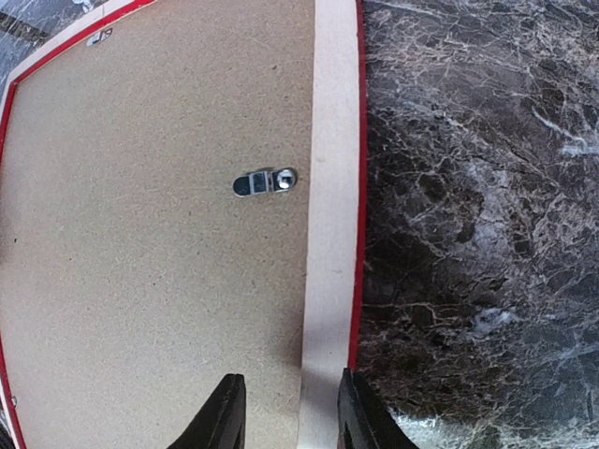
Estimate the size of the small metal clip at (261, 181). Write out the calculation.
True size ≈ 2.5 cm
Edges: (233, 185), (296, 177)
Apparent size = sqrt((296 - 233)^2 + (185 - 177)^2) = 64 px
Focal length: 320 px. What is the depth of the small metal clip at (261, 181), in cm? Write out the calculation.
Depth = focal length * true size / apparent size = 320 * 2.5 / 64 = 12.5 cm
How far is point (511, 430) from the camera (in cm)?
8.9
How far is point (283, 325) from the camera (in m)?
0.12
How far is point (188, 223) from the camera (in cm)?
13.2
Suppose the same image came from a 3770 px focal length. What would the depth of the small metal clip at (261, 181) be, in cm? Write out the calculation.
Depth = focal length * true size / apparent size = 3770 * 2.5 / 64 = 147.3 cm
